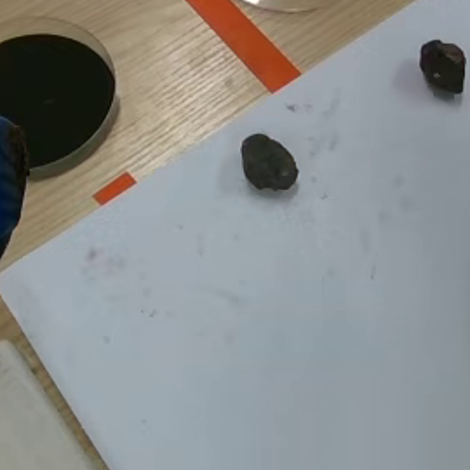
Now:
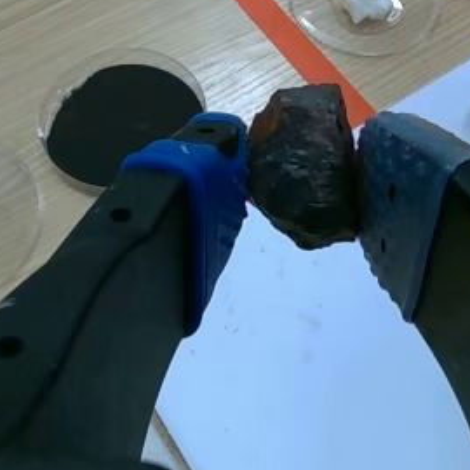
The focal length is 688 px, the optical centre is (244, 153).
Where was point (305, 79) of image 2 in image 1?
[224, 40]
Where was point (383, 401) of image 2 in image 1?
[310, 379]
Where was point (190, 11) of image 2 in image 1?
out of view
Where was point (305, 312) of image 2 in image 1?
[226, 290]
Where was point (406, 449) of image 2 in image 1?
[334, 429]
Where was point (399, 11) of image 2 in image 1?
out of view
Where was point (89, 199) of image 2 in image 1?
out of view
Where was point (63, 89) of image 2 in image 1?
out of view
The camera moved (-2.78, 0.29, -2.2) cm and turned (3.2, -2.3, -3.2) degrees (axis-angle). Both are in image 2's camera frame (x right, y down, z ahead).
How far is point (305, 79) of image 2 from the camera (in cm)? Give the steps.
Match in image 1: (224, 40)
Lens distortion: small
With the camera's turn undone = (224, 40) rotated by (-3.2, 2.3, 3.2) degrees = (257, 79)
Shift in x = 257 − 305 = -48 px
Pixels from centre = 257 − 244 = 13 px
Depth = (focal length × move right − pixels from centre × move ahead) / shift = (688 × (-2.78) − 13 × (-2.2)) / (-48) = (-1912.64 − (-28.6)) / (-48) = -1884.04 / (-48) = 39.3 cm
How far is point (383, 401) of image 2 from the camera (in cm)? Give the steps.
Match in image 1: (310, 379)
Lens distortion: small
With the camera's turn undone = (310, 379) rotated by (-3.2, 2.3, 3.2) degrees = (325, 428)
Shift in x = 325 − 383 = -58 px
Pixels from centre = 325 − 244 = 81 px
Depth = (focal length × move right − pixels from centre × move ahead) / shift = (688 × (-2.78) − 81 × (-2.2)) / (-58) = (-1912.64 − (-178.2)) / (-58) = -1734.44 / (-58) = 29.9 cm
